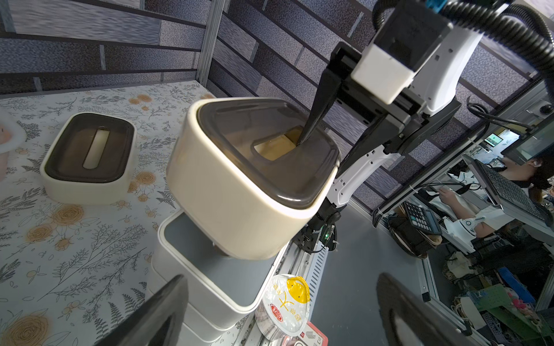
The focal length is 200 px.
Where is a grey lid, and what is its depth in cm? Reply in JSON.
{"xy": [237, 275], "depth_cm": 19.6}
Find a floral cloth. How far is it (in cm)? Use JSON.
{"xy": [76, 253], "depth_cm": 32.8}
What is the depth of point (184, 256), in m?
0.184
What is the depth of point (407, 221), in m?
0.785
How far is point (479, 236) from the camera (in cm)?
103.0
